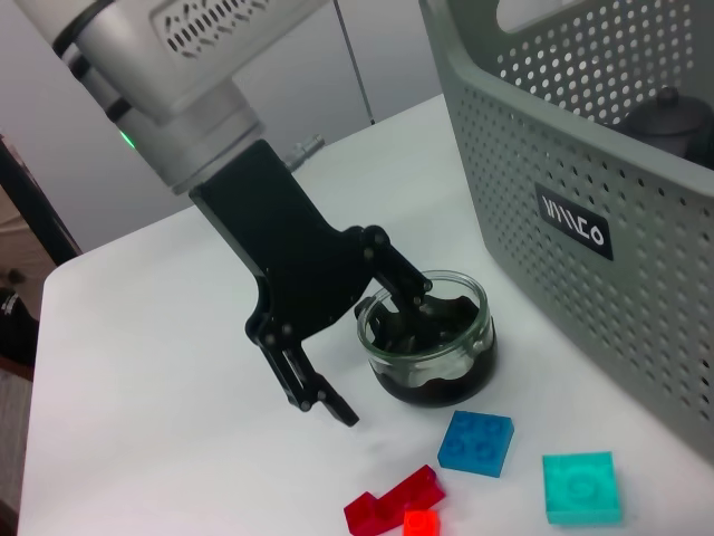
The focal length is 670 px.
depth to the surface at 347,474:
368 mm
depth reading for the surface at 298,218:
314 mm
camera depth of the surface at 654,172:
228 mm
